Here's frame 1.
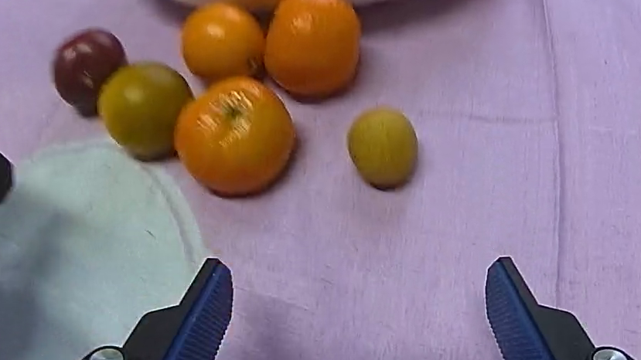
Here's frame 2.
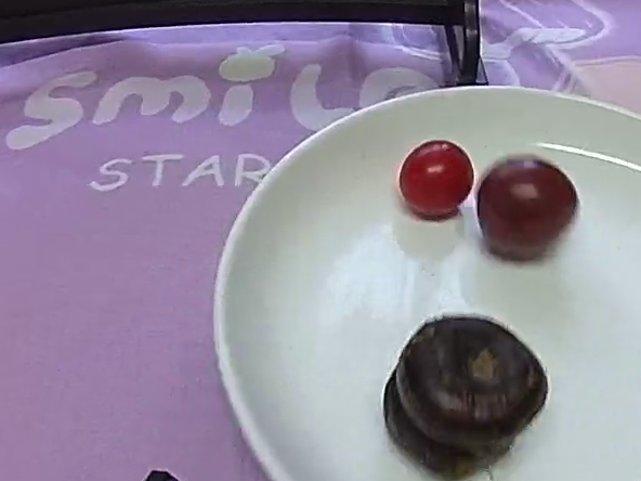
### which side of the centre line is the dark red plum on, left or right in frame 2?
Right.

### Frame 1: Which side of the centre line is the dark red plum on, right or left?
Left.

